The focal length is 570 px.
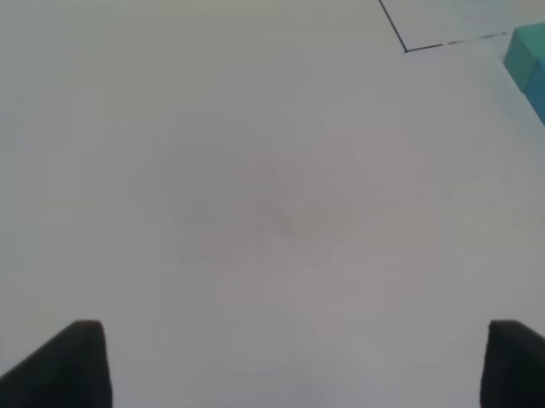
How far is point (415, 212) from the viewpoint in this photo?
0.420 meters

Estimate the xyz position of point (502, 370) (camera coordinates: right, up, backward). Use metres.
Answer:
(0.045, -0.033, -0.113)

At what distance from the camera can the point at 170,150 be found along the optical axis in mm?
463

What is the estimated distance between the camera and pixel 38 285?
39.3 cm

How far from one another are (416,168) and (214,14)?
0.265 metres

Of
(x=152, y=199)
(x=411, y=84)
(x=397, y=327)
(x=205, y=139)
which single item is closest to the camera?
(x=397, y=327)

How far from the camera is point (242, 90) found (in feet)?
1.652

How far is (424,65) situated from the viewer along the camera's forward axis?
1.699ft

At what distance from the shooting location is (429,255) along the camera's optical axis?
0.397 metres

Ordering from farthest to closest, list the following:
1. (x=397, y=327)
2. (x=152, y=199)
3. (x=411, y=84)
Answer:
(x=411, y=84), (x=152, y=199), (x=397, y=327)

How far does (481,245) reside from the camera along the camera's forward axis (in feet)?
1.313

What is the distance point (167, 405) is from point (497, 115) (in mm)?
345

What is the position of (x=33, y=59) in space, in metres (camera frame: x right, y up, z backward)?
(-0.219, 0.133, -0.534)

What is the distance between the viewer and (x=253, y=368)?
1.159 feet

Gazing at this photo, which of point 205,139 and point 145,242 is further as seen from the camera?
point 205,139

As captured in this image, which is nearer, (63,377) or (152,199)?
(63,377)

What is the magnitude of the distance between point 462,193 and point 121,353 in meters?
0.267

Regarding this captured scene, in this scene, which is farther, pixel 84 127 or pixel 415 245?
pixel 84 127

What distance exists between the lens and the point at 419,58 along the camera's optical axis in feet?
1.717

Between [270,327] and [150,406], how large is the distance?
86 mm

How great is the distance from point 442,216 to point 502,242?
44mm

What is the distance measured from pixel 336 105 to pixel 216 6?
7.18 inches

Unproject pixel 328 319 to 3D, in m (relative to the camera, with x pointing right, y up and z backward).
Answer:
(0.037, -0.075, -0.371)
